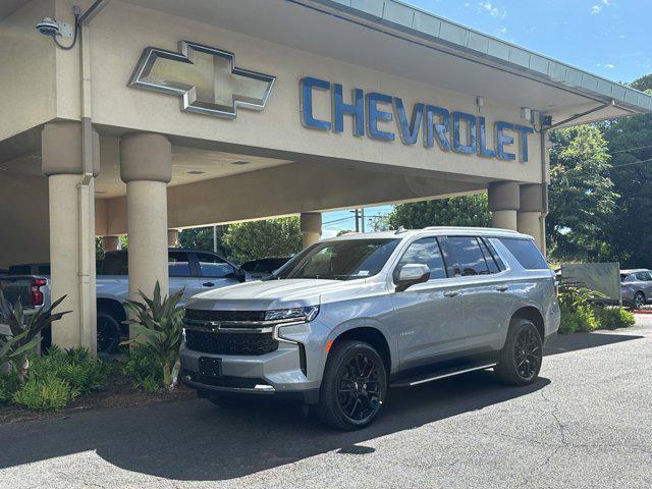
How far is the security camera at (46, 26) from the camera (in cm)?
793.8
